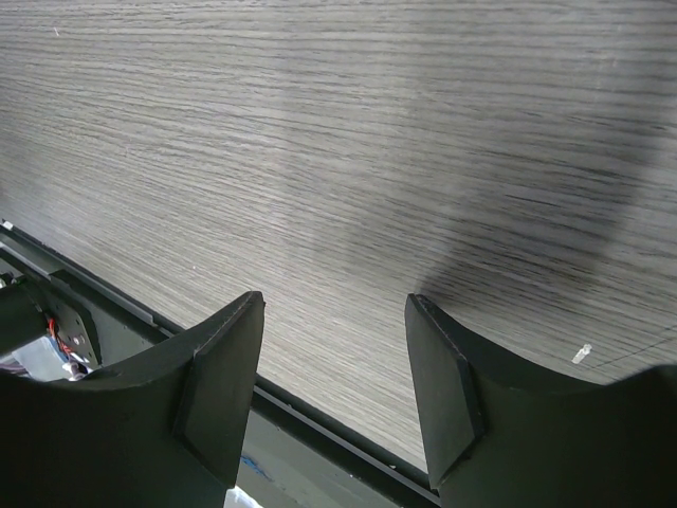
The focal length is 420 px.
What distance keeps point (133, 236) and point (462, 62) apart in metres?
0.230

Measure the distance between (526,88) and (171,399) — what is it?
0.350 feet

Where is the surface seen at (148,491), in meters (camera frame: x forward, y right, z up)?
(0.069, -0.032, -0.040)

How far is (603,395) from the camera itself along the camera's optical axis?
1.68 inches

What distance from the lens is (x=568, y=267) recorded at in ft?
0.381

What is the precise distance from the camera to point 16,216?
388mm

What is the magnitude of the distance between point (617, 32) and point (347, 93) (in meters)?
0.073

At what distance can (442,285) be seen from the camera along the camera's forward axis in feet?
0.470

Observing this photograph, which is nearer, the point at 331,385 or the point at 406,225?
the point at 406,225

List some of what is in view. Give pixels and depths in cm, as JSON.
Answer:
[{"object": "bare table", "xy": [333, 369], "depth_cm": 19.9}]

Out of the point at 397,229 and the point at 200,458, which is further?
the point at 397,229

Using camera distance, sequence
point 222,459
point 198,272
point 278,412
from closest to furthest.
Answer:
point 222,459, point 198,272, point 278,412

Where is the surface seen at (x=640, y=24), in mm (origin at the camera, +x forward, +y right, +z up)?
(87, 64, 49)

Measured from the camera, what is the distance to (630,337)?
114mm

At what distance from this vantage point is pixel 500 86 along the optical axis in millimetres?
107

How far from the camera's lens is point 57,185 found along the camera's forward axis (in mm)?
303

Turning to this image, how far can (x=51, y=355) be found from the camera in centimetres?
51.4

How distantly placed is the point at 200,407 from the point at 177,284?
188mm
